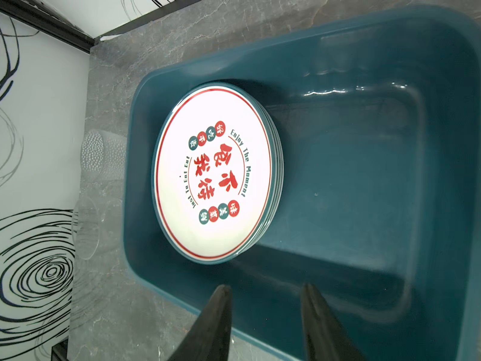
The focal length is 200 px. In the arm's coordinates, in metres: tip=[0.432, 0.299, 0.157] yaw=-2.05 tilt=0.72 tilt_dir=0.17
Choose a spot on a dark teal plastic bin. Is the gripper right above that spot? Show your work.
Dark teal plastic bin: at (375, 89)
Going straight down, the gripper lands at: (322, 240)
Error right in the image ≈ 0.056 m
Error up in the image ≈ 0.140 m
Image right, in the arm's axes = (cos(yaw), sin(yaw)) = (cos(-2.05), sin(-2.05)) = (-0.461, -0.887)
Image up, in the arm's axes = (-sin(yaw), cos(yaw)) = (0.887, -0.461)
Move = error right × image right + error up × image up = 0.056 × (-0.461, -0.887) + 0.140 × (0.887, -0.461) = (0.098, -0.114) m
New position = tip + move = (0.432, 0.299) + (0.098, -0.114) = (0.530, 0.185) m
Distance to move = √(0.098² + (-0.114)²) = 0.150 m
Lined up (within 0.02 m)? 0.150 ≥ 0.02, so no
